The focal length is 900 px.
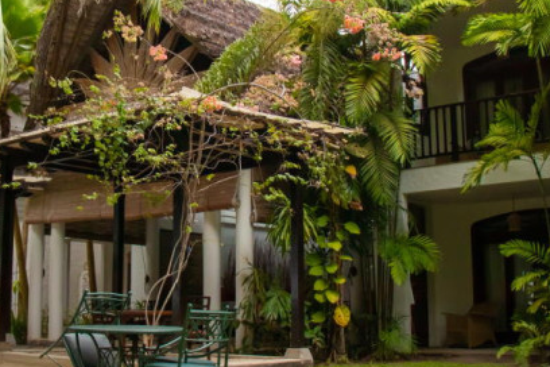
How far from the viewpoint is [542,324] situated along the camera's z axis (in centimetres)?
1102

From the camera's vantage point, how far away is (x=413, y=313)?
14.6m

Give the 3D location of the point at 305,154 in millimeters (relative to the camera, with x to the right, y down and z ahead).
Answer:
(329, -321, 9938)

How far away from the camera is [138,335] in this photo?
6651mm

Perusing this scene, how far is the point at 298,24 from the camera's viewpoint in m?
11.7

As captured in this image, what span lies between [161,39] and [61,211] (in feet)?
10.6

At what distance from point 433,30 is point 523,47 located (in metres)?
1.37

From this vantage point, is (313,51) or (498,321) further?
(498,321)

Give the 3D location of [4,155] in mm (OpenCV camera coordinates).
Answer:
(-3422, -345, 11112)

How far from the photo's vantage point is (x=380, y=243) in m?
12.2

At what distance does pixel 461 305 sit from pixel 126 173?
700 centimetres

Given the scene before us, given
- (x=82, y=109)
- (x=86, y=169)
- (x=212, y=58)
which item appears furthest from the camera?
(x=212, y=58)

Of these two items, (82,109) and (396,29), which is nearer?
(82,109)

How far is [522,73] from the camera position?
14.0m

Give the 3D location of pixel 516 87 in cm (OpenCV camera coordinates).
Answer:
(367, -148, 1405)

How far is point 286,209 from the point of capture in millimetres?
11550

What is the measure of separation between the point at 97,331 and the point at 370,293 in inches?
264

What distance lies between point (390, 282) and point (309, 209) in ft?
5.74

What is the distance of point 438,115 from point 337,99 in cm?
299

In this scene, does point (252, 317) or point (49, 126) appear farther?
point (252, 317)

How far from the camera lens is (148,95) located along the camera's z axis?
30.5 feet

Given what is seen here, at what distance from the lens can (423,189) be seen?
1274 centimetres

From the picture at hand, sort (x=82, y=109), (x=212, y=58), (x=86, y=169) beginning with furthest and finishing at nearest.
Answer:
(x=212, y=58), (x=86, y=169), (x=82, y=109)
